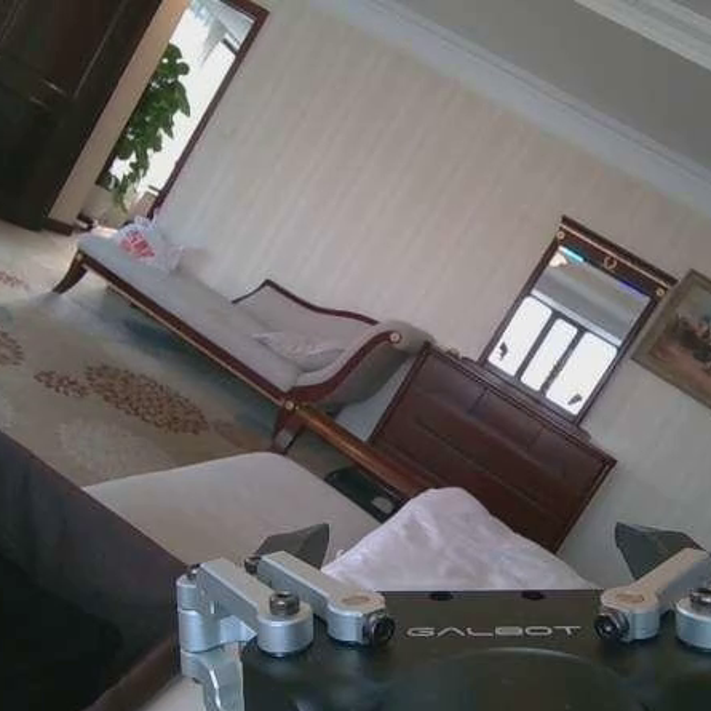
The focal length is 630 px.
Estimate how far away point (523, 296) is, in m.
3.57
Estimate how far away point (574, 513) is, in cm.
312.1
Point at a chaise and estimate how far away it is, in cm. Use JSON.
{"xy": [333, 358], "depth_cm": 316.0}
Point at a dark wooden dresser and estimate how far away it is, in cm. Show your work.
Location: (457, 424)
Endpoints: (400, 390), (586, 502)
Size in the image = √((586 - 400)² + (502 - 390)²) = 217 px
Actual size ≈ 109.4 cm
Depth = focal length · actual size / size in the image = 630 · 109.4 / 217 = 317.6 cm
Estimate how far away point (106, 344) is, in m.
3.09
